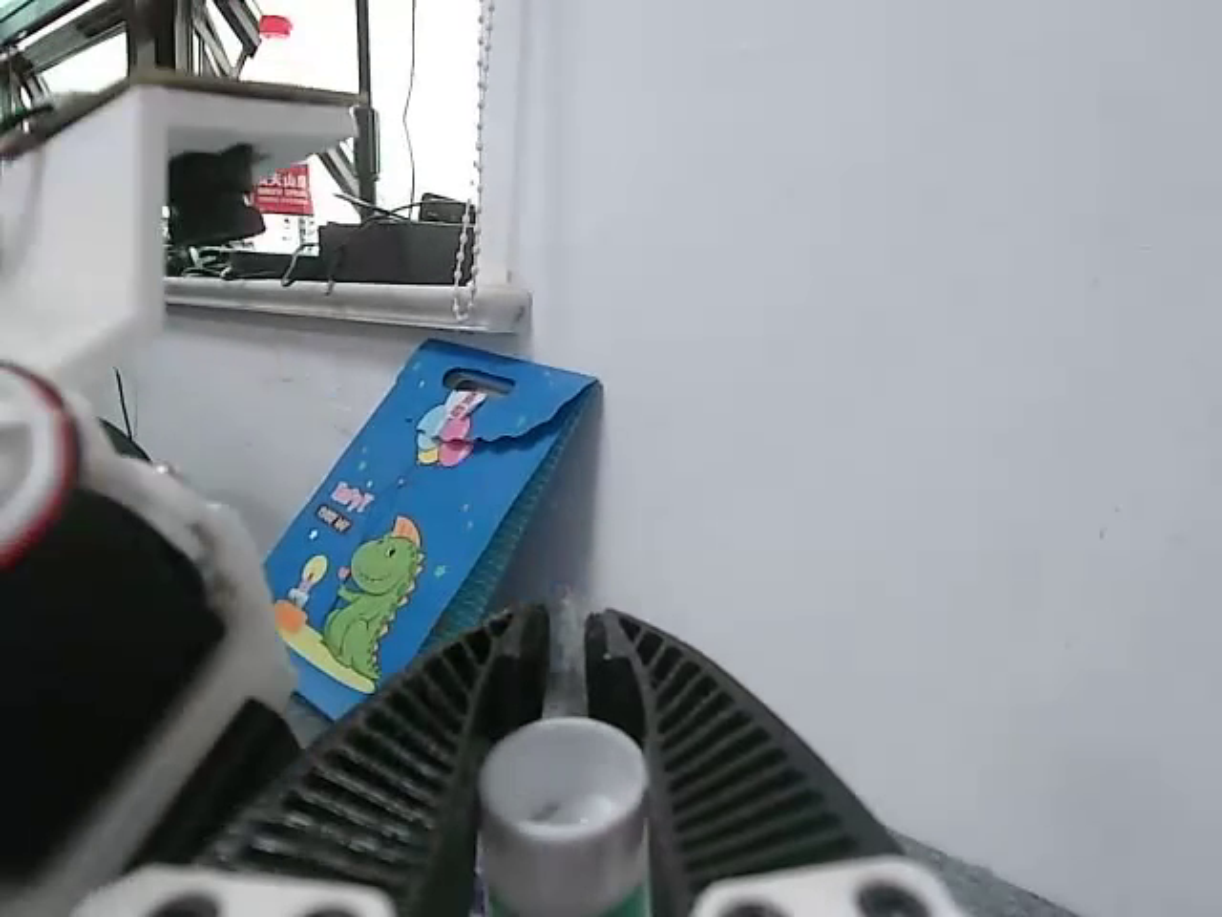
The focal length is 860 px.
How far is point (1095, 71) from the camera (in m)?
0.37
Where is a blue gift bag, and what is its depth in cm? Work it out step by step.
Position in the image: (388, 564)
Edges: (298, 693), (535, 365)
Size in pixels = sqrt((535 - 298)**2 + (693 - 365)**2) = 405 px
Real size ~ 26.3 cm
Distance from the camera = focal length * real size / size in pixels = 860 * 26.3 / 405 = 55.8 cm
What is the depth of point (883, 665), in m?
0.46
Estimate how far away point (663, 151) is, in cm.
53.3
